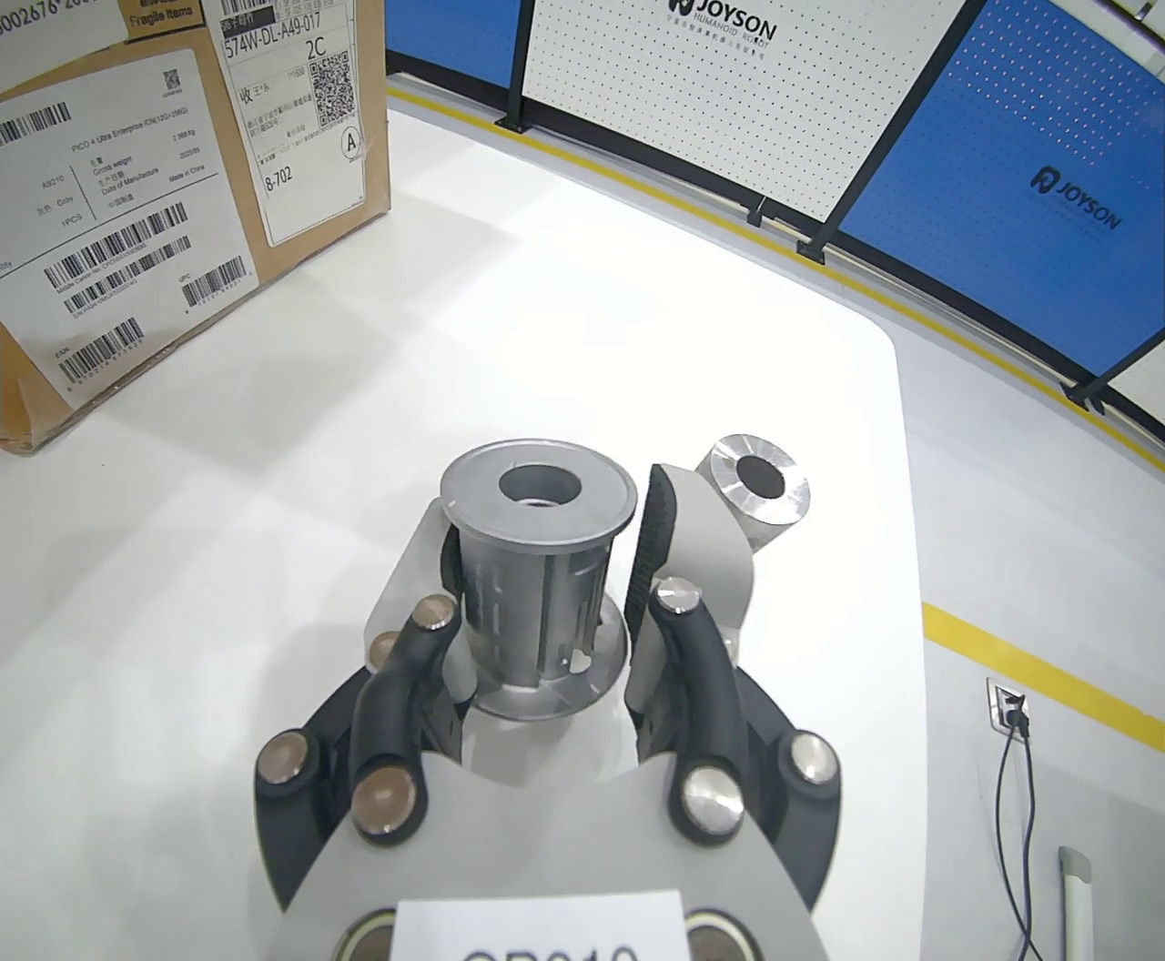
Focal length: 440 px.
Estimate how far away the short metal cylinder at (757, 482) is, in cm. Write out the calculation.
Actual size ~ 3.8 cm
Edge pixels: (725, 437), (789, 526)
Apparent size = sqrt((789 - 725)**2 + (526 - 437)**2) = 110 px
Distance = focal length * actual size / apparent size = 440 * 3.8 / 110 = 15.2 cm
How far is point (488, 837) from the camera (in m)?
0.05
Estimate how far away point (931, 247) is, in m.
1.91
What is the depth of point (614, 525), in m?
0.09
